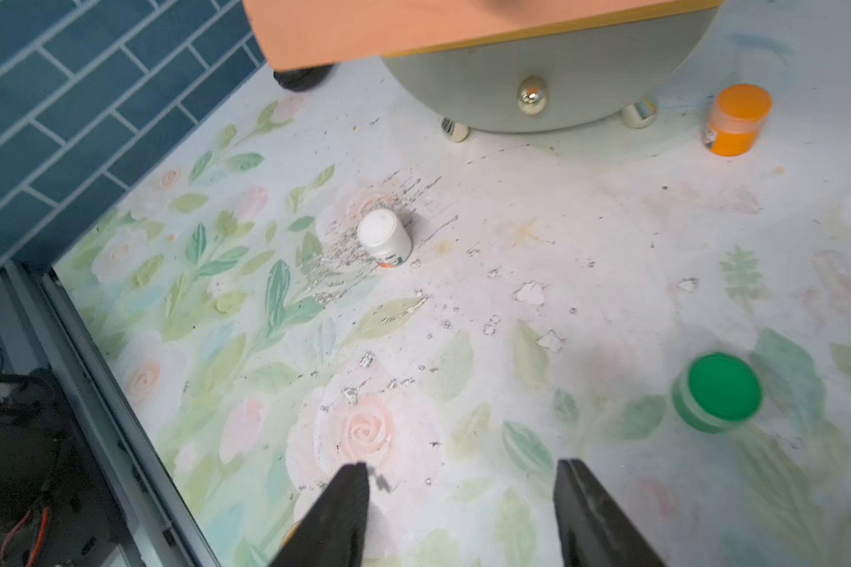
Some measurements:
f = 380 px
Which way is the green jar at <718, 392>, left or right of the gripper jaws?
Right

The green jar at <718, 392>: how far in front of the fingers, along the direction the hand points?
Roughly 8.1 cm

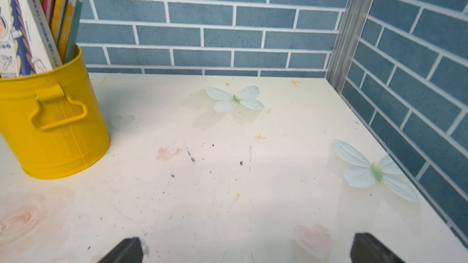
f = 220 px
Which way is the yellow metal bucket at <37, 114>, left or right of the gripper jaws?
Left

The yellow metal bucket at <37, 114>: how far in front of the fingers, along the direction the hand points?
Roughly 12.4 cm

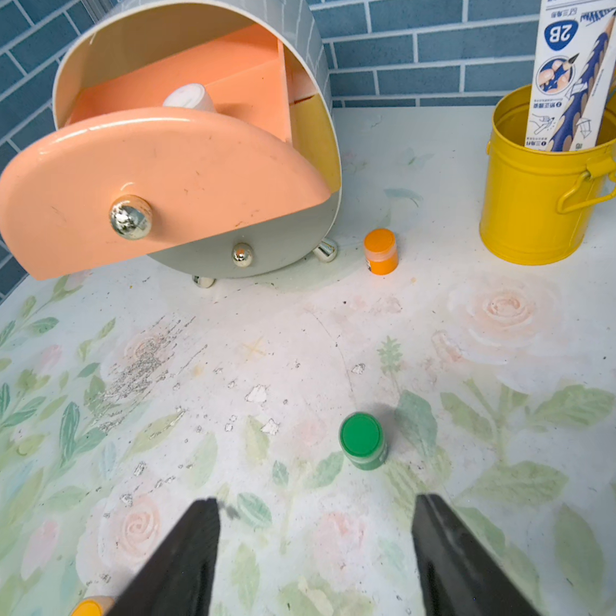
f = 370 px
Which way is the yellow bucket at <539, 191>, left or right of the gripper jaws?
Right

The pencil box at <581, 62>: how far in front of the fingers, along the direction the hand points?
Roughly 23.1 cm

